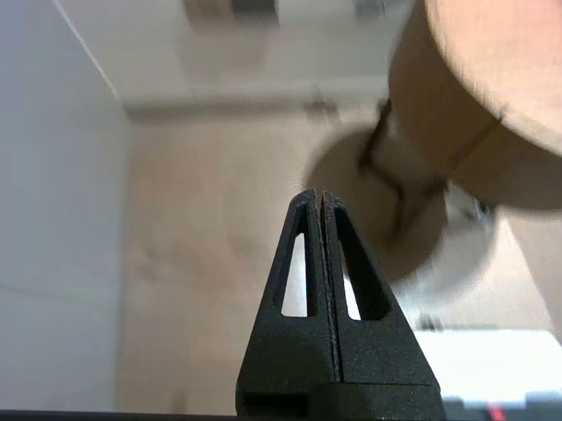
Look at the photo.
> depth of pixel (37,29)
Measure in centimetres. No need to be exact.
Approximately 64 centimetres.
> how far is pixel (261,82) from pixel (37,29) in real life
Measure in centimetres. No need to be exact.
Approximately 49 centimetres.
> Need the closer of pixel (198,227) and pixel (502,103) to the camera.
Pixel (502,103).
